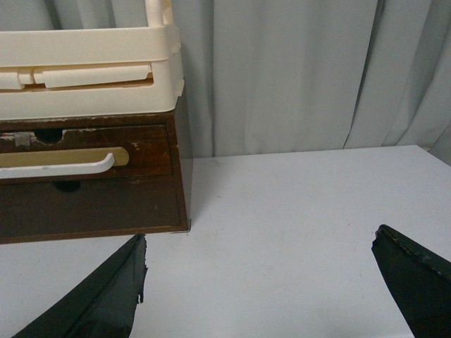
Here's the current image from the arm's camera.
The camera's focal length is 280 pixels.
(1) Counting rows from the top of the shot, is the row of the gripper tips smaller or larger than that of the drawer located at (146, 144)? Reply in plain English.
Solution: The row number is larger for the gripper tips.
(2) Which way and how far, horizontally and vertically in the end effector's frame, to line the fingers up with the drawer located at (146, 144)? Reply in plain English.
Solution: Shift 12.1 cm left and 9.4 cm down.
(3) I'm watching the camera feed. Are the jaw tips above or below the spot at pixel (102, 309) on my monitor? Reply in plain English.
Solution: The jaw tips appear above the spot at pixel (102, 309) in the image.
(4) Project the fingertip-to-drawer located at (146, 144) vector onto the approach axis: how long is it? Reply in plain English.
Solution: The drawer located at (146, 144) is 28.7 cm ahead.
